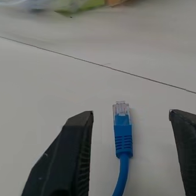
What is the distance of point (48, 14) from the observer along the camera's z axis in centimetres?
27.5

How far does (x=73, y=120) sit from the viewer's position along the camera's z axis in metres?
0.086

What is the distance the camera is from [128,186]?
0.384 feet

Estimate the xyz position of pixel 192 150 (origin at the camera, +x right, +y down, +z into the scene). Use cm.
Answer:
(3.2, 1.7, 7.5)

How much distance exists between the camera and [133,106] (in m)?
0.163

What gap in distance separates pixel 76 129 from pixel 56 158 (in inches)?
0.52

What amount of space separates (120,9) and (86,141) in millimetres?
226

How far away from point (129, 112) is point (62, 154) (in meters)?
0.095

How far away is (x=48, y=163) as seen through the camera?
67mm

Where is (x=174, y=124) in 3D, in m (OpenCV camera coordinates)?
(0.031, 0.011, 0.093)

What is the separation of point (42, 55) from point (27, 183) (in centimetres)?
17.6

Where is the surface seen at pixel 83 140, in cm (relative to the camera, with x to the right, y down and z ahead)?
(-0.5, 1.4, 7.4)

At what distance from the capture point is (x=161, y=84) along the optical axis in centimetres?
17.6

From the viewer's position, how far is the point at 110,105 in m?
0.165

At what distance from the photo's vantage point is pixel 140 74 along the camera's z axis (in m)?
0.187

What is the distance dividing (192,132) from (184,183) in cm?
2.2

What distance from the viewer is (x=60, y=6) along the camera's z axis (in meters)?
0.255
